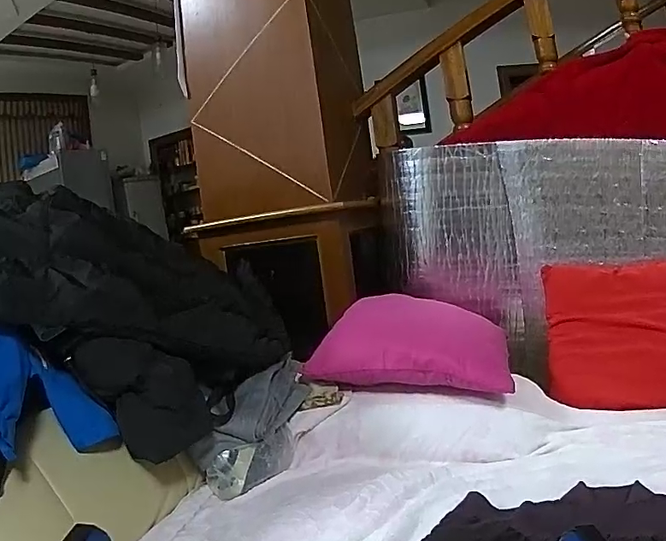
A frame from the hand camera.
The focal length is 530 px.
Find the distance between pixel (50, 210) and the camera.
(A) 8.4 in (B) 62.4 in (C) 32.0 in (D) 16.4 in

(C)

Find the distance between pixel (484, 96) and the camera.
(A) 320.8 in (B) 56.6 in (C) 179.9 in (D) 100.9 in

(C)

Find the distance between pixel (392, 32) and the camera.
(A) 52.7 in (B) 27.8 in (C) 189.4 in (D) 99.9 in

(C)

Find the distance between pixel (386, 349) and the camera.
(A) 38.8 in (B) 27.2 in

(A)

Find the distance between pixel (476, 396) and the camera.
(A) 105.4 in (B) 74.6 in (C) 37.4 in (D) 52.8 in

(C)

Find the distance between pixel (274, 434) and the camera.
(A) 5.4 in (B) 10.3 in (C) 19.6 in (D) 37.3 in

(D)

